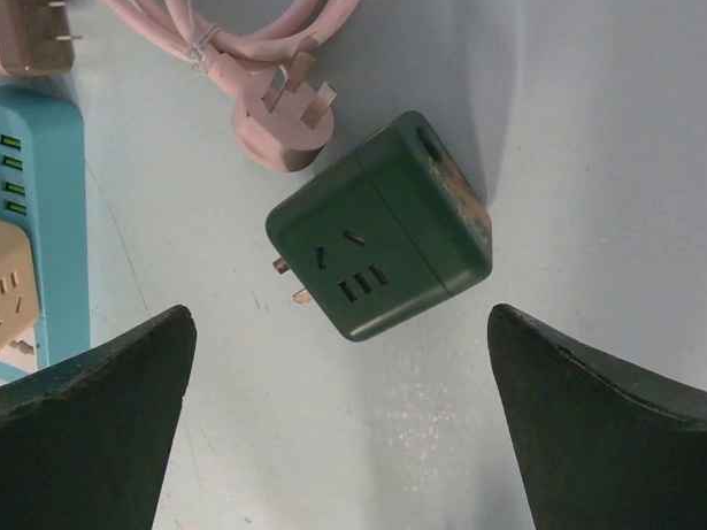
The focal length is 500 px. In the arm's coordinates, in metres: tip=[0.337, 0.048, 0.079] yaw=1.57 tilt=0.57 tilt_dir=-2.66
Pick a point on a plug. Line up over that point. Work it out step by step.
Plug: at (378, 233)
Going straight down, the gripper lands at: (354, 289)
Offset right in the image ≈ 0.008 m
Offset up in the image ≈ 0.021 m
Image right, in the arm's axes = (cos(yaw), sin(yaw)) = (cos(1.57), sin(1.57)) = (0.001, 1.000)
Image up, in the arm's axes = (-sin(yaw), cos(yaw)) = (-1.000, 0.001)
Move = offset right × image right + offset up × image up = 0.008 × (0.001, 1.000) + 0.021 × (-1.000, 0.001) = (-0.021, 0.008) m
New position = tip + move = (0.337, 0.048) + (-0.021, 0.008) = (0.316, 0.056) m
Length of the move = √((-0.021)² + 0.008²) = 0.022 m
Lined up already (within 0.02 m)? 0.022 ≥ 0.02, so no
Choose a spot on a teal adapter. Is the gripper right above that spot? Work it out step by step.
Teal adapter: at (9, 127)
Going straight down, the gripper lands at: (354, 289)
Offset right in the image ≈ -0.157 m
Offset up in the image ≈ 0.047 m
Image right, in the arm's axes = (cos(yaw), sin(yaw)) = (cos(1.57), sin(1.57)) = (0.001, 1.000)
Image up, in the arm's axes = (-sin(yaw), cos(yaw)) = (-1.000, 0.001)
Move = offset right × image right + offset up × image up = -0.157 × (0.001, 1.000) + 0.047 × (-1.000, 0.001) = (-0.047, -0.157) m
New position = tip + move = (0.337, 0.048) + (-0.047, -0.157) = (0.290, -0.109) m
Length of the move = √((-0.047)² + (-0.157)²) = 0.164 m
Lined up (within 0.02 m)? 0.164 ≥ 0.02, so no
